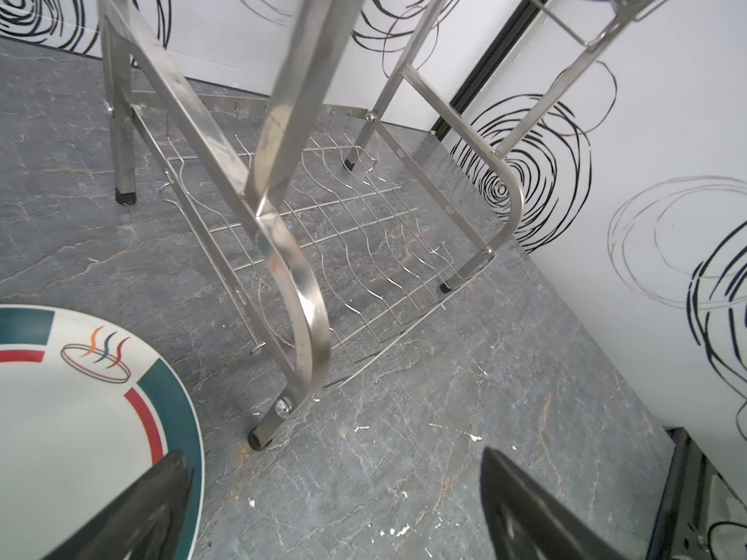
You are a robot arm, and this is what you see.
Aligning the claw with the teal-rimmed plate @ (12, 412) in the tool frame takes 180 mm left and 51 mm down.
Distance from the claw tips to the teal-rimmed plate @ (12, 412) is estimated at 200 mm.
